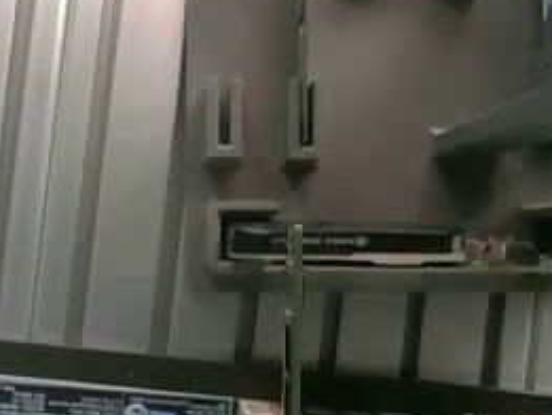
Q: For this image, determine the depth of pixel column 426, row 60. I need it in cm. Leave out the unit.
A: 40.1
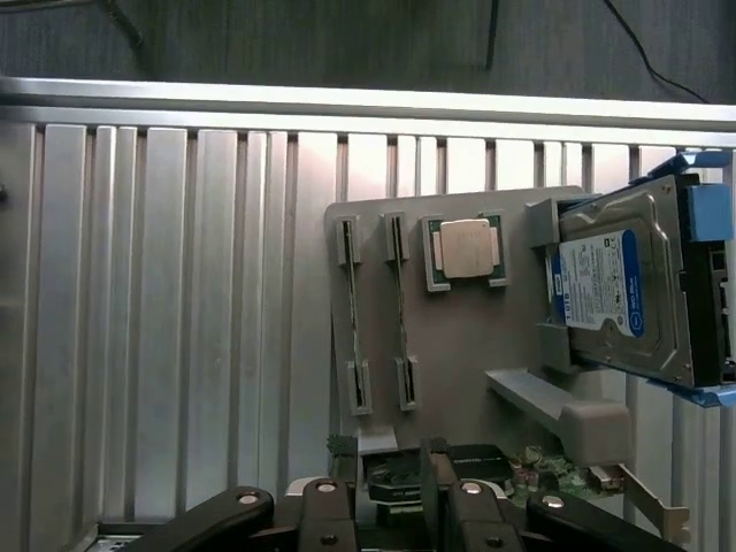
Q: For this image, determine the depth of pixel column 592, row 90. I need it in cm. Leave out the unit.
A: 126.2
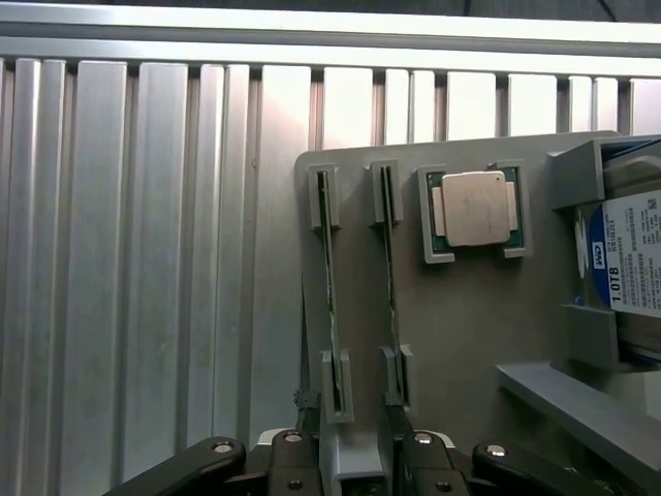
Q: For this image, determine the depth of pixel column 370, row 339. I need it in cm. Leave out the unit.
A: 24.8
